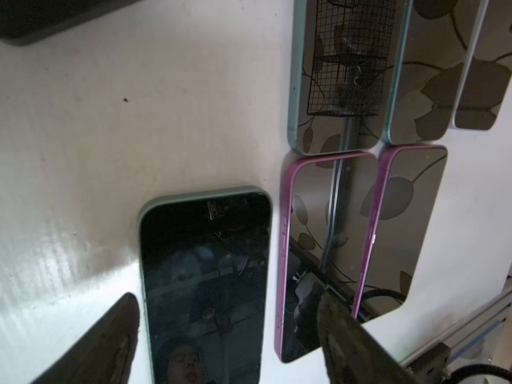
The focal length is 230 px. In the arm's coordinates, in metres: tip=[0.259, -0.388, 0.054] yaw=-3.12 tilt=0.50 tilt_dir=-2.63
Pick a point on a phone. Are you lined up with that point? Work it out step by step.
Phone: pixel (203, 233)
Where the gripper would land: (201, 266)
Error right in the picture: about 0.002 m
Error up in the picture: about 0.018 m
Picture right, in the arm's axes = (cos(yaw), sin(yaw)) = (cos(-3.12), sin(-3.12)) = (-1.000, -0.022)
Picture up, in the arm's axes = (-sin(yaw), cos(yaw)) = (0.022, -1.000)
Move = error right * picture right + error up * picture up = 0.002 * (-1.000, -0.022) + 0.018 * (0.022, -1.000) = (-0.002, -0.018) m
Target = tip + move = (0.259, -0.388) + (-0.002, -0.018) = (0.257, -0.406) m
Length of the move = sqrt((-0.002)^2 + (-0.018)^2) = 0.018 m
Lined up (within 0.02 m)? 0.018 < 0.02, so yes
